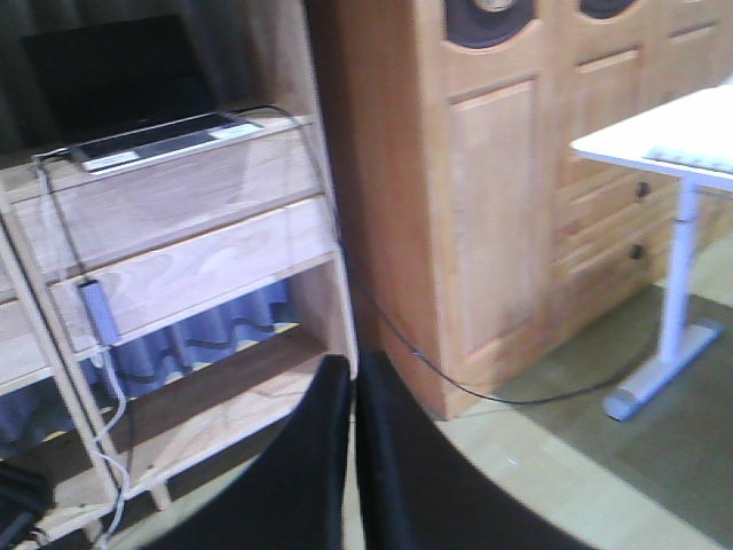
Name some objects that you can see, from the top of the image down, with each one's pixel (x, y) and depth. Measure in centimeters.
1. black monitor: [116, 77]; 110.9 cm
2. white table: [698, 125]; 101.9 cm
3. wooden cabinet: [471, 219]; 109.7 cm
4. wooden cabinet: [180, 307]; 98.6 cm

